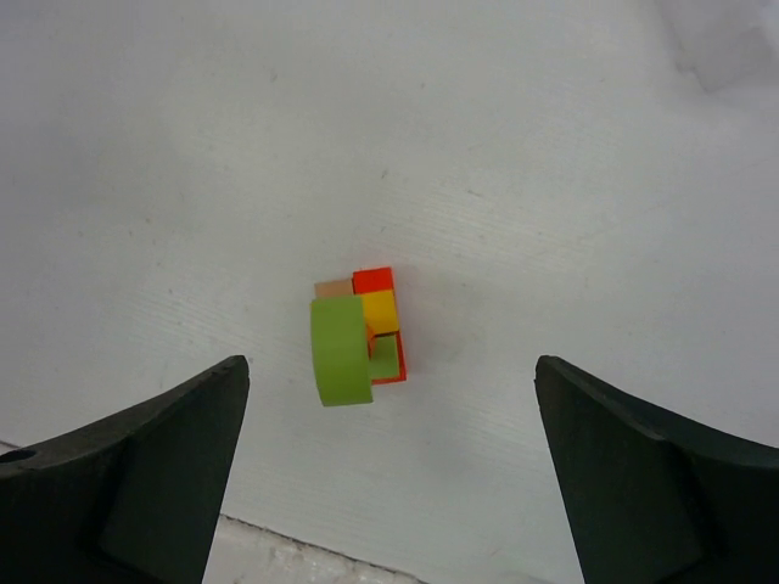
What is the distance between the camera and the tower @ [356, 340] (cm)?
21.2
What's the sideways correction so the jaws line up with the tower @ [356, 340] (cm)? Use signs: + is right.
-1.8
